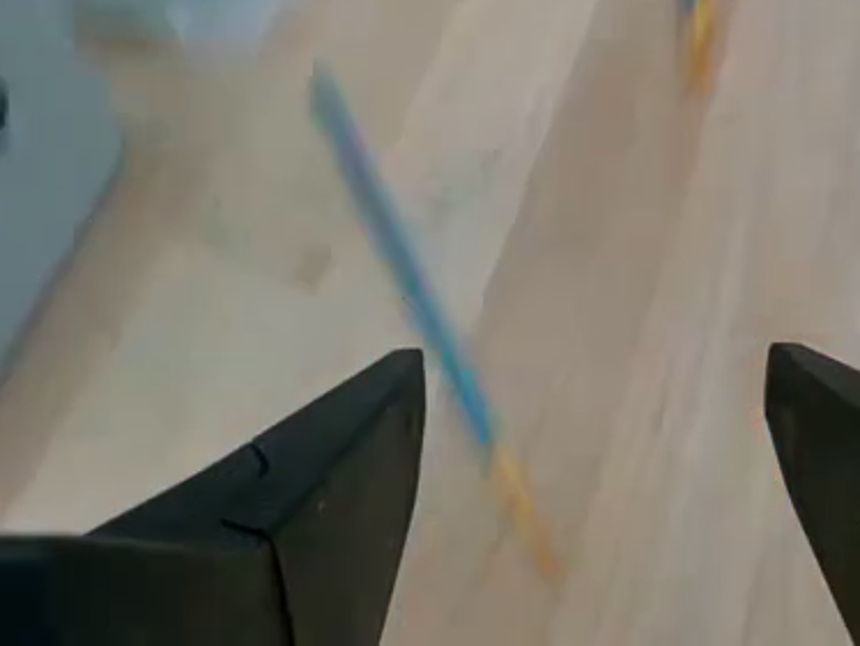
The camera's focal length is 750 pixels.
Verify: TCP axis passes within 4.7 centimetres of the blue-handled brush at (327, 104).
No
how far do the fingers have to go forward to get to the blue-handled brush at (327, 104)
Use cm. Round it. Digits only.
15
